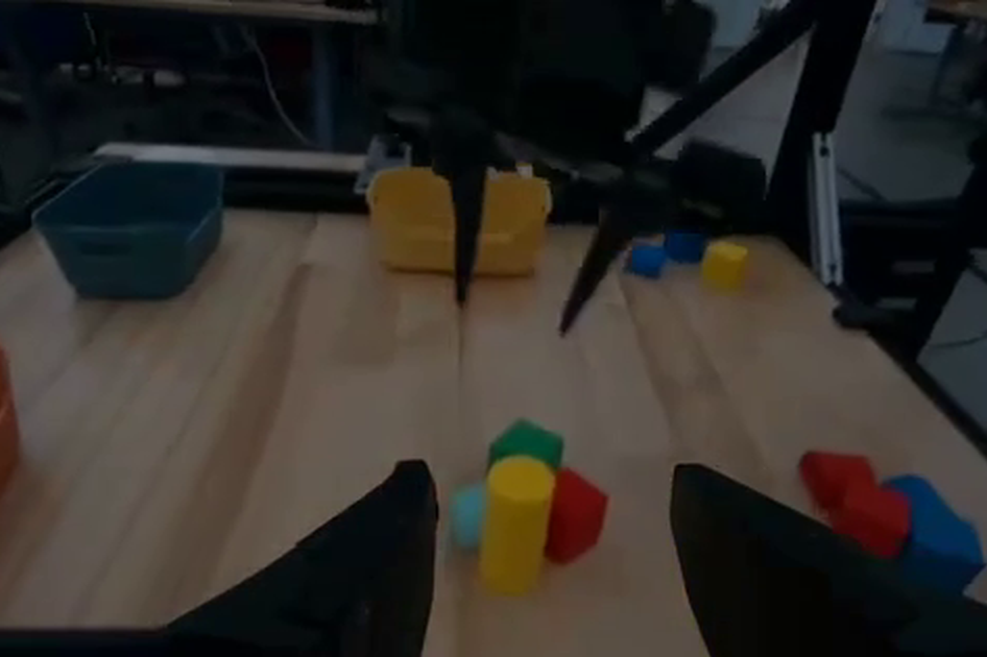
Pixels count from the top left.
Q: Is the yellow cylinder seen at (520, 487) too wide to fit between gripper fingers that open to 0.52 in?
A: yes
Q: Please state how far the green block seen at (524, 441) has to travel left/right, up/down and forward/back, in directions relative to the camera, to get to the light blue block seen at (468, 501). Report lengths in inches.
A: left: 1.1 in / down: 1.1 in / back: 0.5 in
Q: If the yellow cylinder seen at (520, 487) marks the destination, how far should the light blue block seen at (468, 501) travel left/right, up/down and forward/back as the camera sees it? Report lengths in inches.
A: right: 1.0 in / up: 0.6 in / back: 1.9 in
